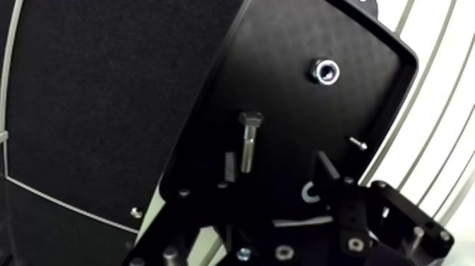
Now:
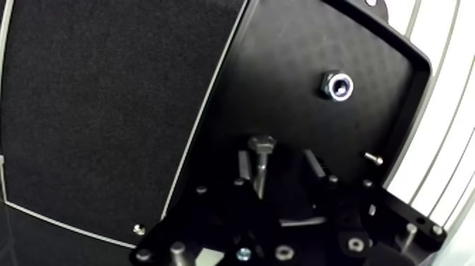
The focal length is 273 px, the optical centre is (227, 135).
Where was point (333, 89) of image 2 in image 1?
[321, 74]
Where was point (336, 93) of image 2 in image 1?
[323, 77]
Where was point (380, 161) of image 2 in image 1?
[364, 146]
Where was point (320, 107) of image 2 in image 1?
[308, 90]
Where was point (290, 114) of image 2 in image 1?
[279, 93]
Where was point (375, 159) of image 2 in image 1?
[359, 144]
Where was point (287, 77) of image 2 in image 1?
[279, 60]
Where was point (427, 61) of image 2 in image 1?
[414, 56]
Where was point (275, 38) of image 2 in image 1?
[270, 24]
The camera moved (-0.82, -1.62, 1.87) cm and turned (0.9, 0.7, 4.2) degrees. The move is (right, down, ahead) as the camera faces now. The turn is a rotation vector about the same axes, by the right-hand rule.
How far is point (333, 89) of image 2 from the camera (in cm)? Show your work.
Match in image 1: (321, 74)
Lens distortion: too large to triangulate
Estimated depth ≈ 17.1 cm
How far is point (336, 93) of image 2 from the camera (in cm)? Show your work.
Match in image 1: (323, 77)
Lens distortion: too large to triangulate
Estimated depth ≈ 17.0 cm
